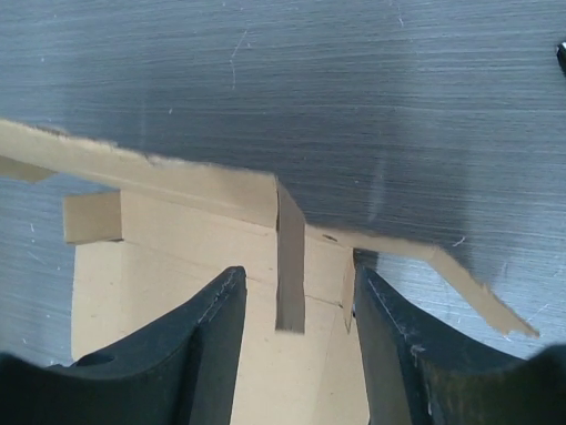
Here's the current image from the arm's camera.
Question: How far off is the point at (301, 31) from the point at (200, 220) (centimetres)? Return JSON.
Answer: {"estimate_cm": 20.2}

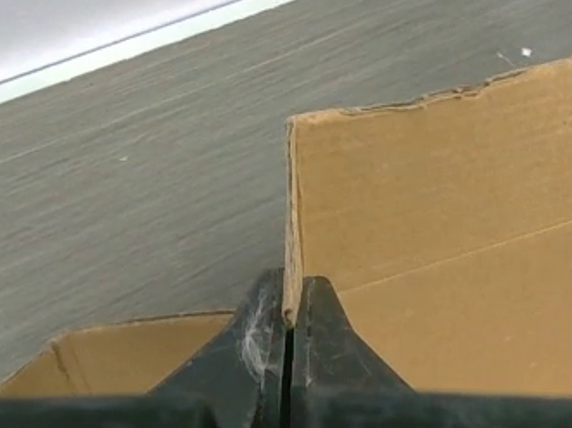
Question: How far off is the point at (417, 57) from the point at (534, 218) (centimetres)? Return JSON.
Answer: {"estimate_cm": 28.7}

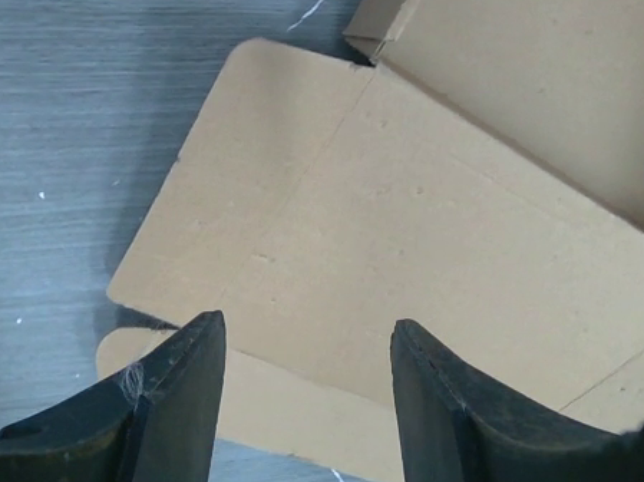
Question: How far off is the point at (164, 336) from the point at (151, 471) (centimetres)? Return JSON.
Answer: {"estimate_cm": 24.1}

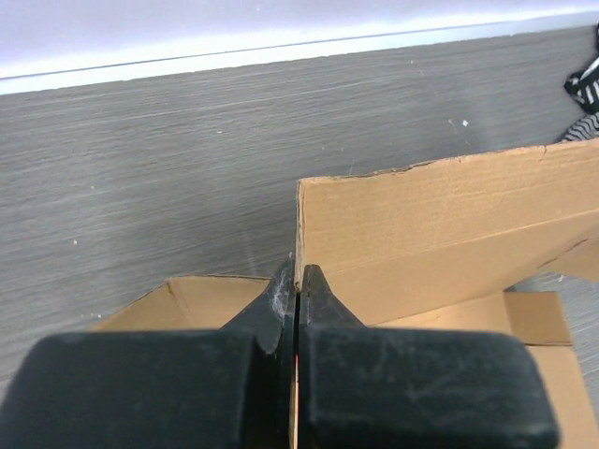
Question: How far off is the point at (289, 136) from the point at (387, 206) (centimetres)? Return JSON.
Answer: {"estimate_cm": 23.9}

